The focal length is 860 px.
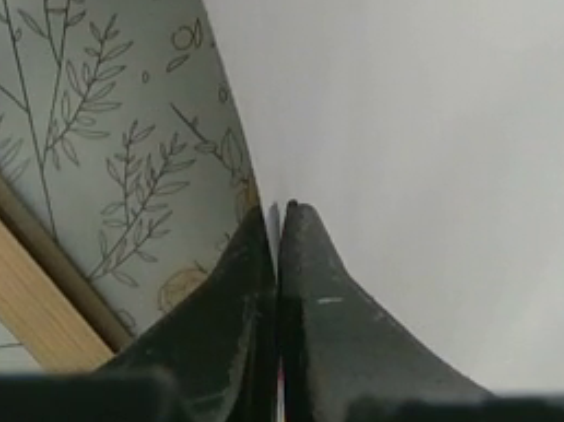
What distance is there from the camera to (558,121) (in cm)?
27.8

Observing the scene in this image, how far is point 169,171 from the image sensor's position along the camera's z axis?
23.2cm

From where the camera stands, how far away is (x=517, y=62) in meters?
0.26

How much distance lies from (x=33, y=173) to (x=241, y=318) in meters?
0.13

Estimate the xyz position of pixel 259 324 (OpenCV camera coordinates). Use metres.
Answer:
(-0.003, 0.012, 0.096)

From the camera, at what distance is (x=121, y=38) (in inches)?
8.45

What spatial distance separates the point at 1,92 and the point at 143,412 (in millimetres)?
184

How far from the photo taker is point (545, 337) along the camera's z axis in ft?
1.01

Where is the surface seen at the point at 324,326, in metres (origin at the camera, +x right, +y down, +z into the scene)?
(0.005, 0.012, 0.094)

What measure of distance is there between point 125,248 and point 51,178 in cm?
2.9

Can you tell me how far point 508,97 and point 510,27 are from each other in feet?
0.07

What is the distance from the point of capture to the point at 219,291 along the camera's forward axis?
106 millimetres

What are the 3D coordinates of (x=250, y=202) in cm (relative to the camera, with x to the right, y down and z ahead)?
(-0.9, -0.3, 24.8)

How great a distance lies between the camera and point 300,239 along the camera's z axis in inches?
4.97

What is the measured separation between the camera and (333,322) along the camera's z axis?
95 millimetres

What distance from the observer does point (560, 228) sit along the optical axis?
29.4cm
